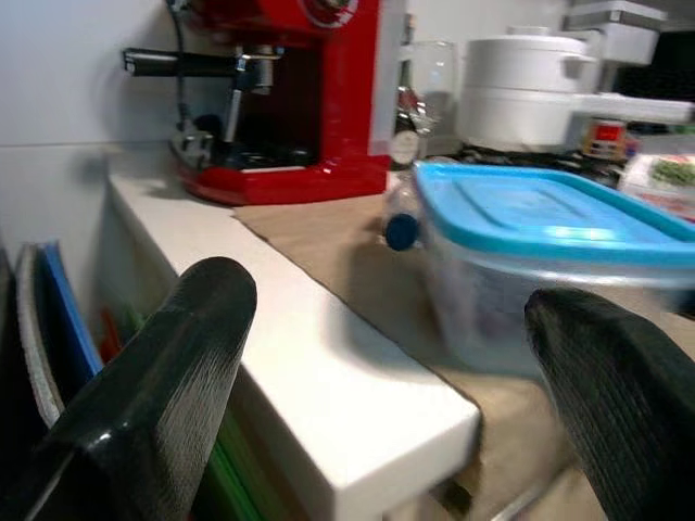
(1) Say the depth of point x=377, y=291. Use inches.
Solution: 12.1
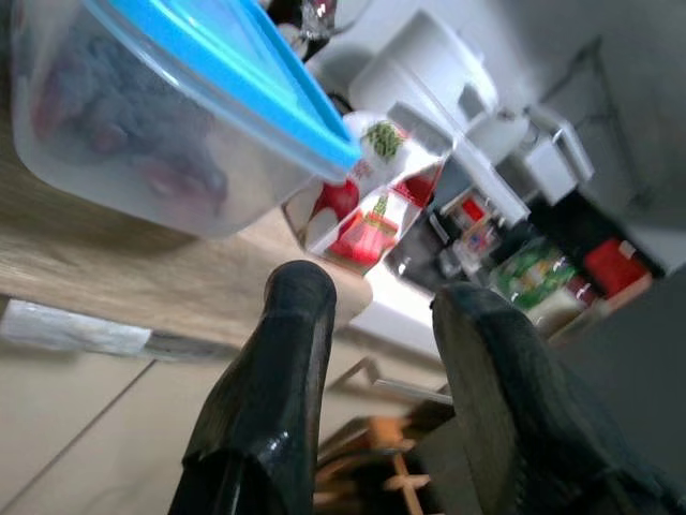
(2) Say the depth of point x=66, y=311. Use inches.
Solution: 8.4
